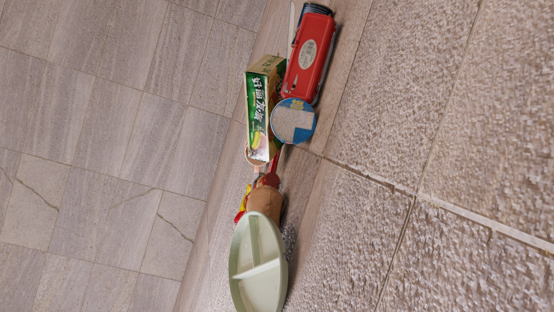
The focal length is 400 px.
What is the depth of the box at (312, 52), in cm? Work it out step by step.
Endpoints: (322, 14), (298, 98)
True size ≈ 19.6 cm
Apparent size = √((322 − 298)² + (98 − 14)²) = 87 px
Depth = focal length × true size / apparent size = 400 × 19.6 / 87 = 90.1 cm
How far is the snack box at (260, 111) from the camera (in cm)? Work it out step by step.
Endpoints: (266, 54), (261, 161)
True size ≈ 26.1 cm
Apparent size = √((266 − 261)² + (161 − 54)²) = 107 px
Depth = focal length × true size / apparent size = 400 × 26.1 / 107 = 97.6 cm
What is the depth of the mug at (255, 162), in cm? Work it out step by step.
Endpoints: (245, 143), (265, 165)
True size ≈ 9.2 cm
Apparent size = √((265 − 245)² + (165 − 143)²) = 30 px
Depth = focal length × true size / apparent size = 400 × 9.2 / 30 = 122.7 cm
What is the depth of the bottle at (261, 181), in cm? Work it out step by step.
Endpoints: (243, 201), (279, 178)
True size ≈ 11.2 cm
Apparent size = √((279 − 243)² + (201 − 178)²) = 43 px
Depth = focal length × true size / apparent size = 400 × 11.2 / 43 = 104.2 cm
